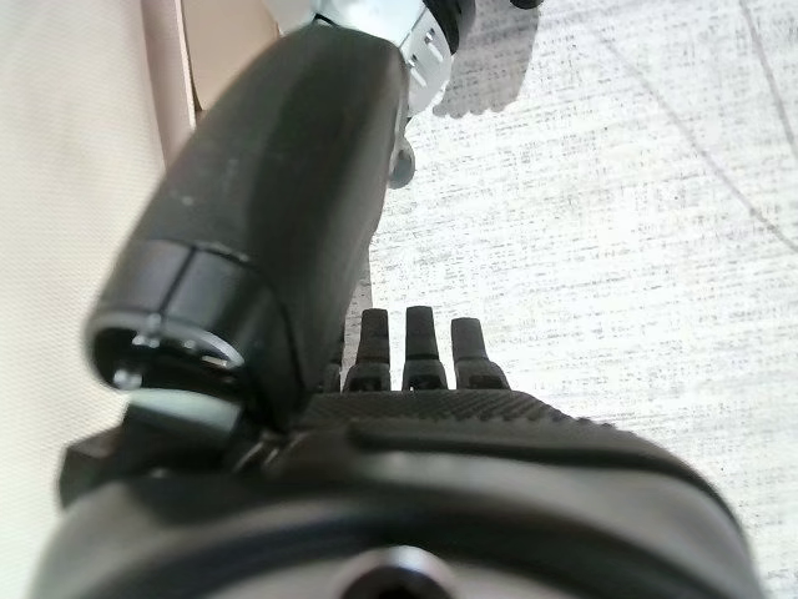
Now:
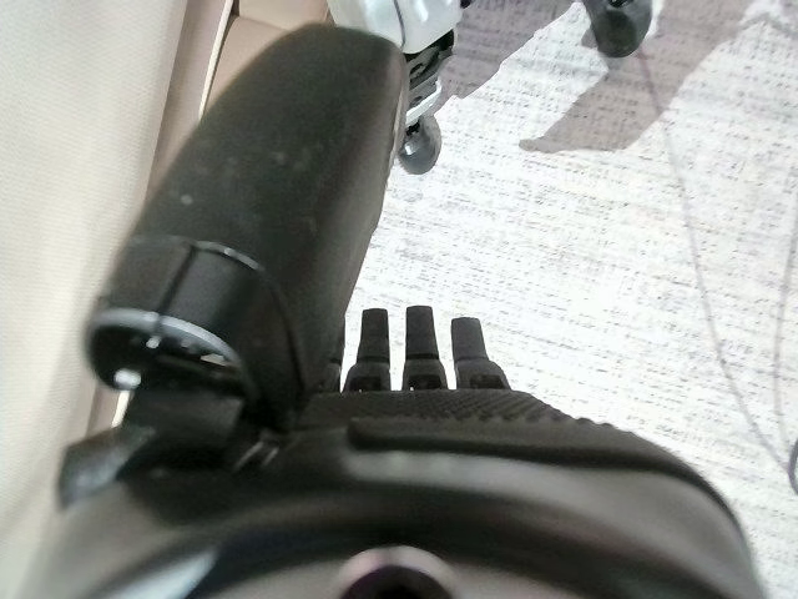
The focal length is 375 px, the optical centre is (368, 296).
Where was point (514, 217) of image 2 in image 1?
[510, 184]
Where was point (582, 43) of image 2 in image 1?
[500, 7]
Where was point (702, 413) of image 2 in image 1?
[767, 285]
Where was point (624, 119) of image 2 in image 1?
[569, 55]
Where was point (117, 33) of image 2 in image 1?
[116, 172]
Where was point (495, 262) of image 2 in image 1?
[511, 232]
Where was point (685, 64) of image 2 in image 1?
out of view
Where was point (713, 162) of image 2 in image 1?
[667, 58]
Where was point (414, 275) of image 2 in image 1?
[440, 277]
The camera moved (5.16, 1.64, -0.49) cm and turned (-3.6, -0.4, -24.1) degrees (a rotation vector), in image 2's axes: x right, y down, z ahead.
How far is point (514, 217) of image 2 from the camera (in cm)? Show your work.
Match in image 1: (510, 184)
Lens distortion: small
Corrected for the turn = (510, 184) rotated by (3.6, 0.4, 24.1) degrees = (554, 228)
Parallax in x = 554 - 514 = 40 px
Pixels from centre = 554 - 368 = 186 px
Depth = (focal length · move right - pixels from centre · move ahead) / parallax = (375 · 5.16 - 186 · (-0.49)) / 40 = (1935 - (-91.14)) / 40 = 2026.14 / 40 = 50.7 cm
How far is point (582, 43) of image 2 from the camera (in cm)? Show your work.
Match in image 1: (500, 7)
Lens distortion: small
Corrected for the turn = (500, 7) rotated by (3.6, 0.4, 24.1) degrees = (626, 53)
Parallax in x = 626 - 582 = 44 px
Pixels from centre = 626 - 368 = 258 px
Depth = (focal length · move right - pixels from centre · move ahead) / parallax = (375 · 5.16 - 258 · (-0.49)) / 44 = (1935 - (-126.42)) / 44 = 2061.42 / 44 = 46.9 cm
